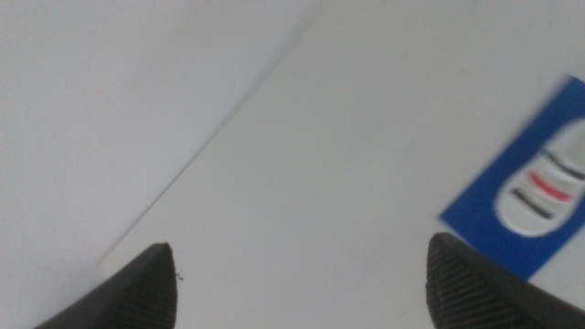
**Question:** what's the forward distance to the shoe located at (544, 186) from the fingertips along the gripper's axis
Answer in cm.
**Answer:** 25cm

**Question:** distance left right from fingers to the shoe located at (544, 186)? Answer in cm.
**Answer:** right: 23cm

